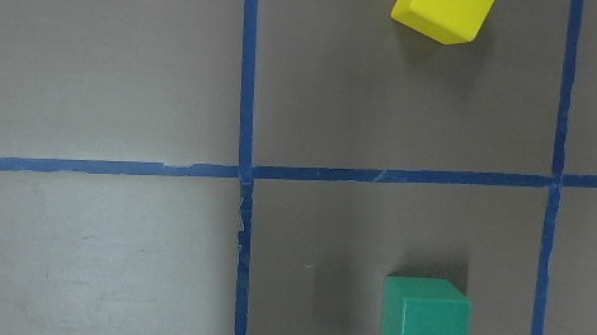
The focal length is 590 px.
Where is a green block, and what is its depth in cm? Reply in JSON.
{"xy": [424, 320], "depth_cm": 42.0}
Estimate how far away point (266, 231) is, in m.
0.459
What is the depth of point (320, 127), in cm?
45.0
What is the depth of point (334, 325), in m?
0.472
